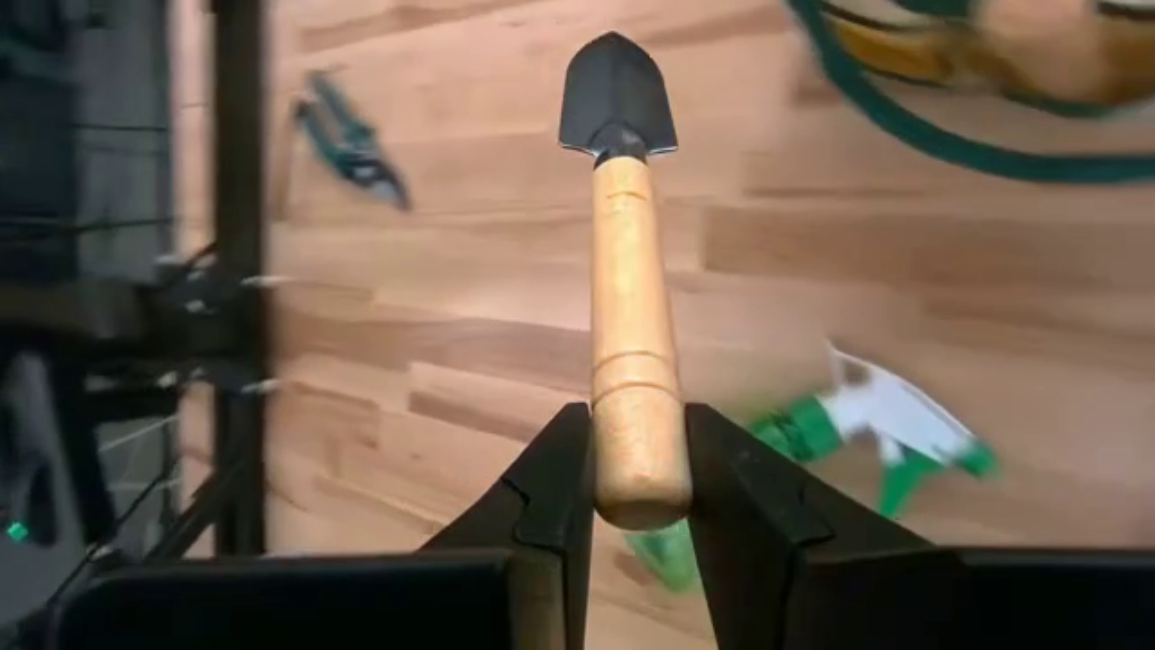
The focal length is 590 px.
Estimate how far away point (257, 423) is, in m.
0.62
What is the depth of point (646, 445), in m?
0.09
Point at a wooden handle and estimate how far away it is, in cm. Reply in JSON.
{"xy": [639, 421], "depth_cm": 9.7}
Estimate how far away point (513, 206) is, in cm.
42.4
